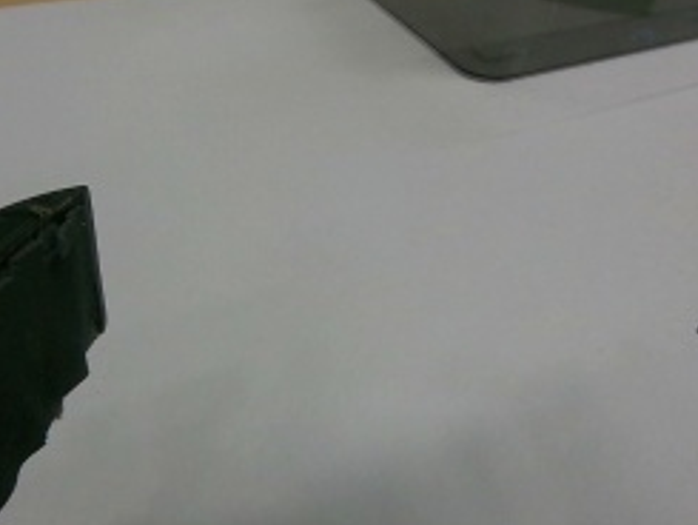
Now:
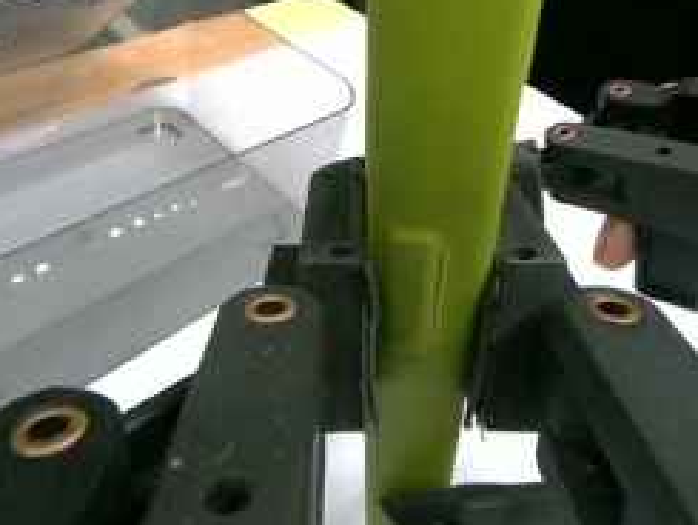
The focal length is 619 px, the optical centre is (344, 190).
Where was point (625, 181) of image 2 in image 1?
out of view
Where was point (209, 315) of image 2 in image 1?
[662, 49]
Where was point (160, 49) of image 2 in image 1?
out of view
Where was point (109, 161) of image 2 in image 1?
out of view
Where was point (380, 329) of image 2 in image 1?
out of view
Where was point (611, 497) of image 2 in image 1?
on the gripper
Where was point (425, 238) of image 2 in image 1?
out of view
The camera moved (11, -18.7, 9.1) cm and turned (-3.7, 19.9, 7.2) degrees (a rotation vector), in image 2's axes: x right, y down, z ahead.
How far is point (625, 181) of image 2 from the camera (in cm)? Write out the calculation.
Match in image 1: out of view, so can't triangulate
Depth by eye ≈ 14.3 cm
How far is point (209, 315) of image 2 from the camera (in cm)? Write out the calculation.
Match in image 1: (662, 49)
Lens distortion: small
Corrected for the turn = (662, 49) rotated by (3.7, -19.9, -7.2) degrees = (407, 0)
Disparity in y = 0 - 315 = -315 px
Pixels from centre = 0 - 190 = -190 px
Depth = (focal length · move down - pixels from centre · move ahead) / disparity = (619 · (-18.7) - (-190) · 9.1) / (-315) = (-11575.3 - (-1729)) / (-315) = -9846.3 / (-315) = 31.3 cm
